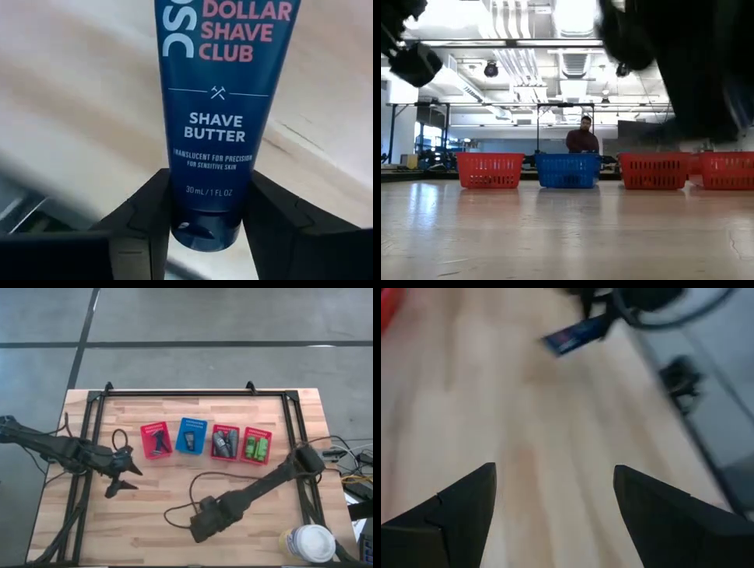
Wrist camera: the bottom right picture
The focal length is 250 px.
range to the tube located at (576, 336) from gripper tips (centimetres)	30.1
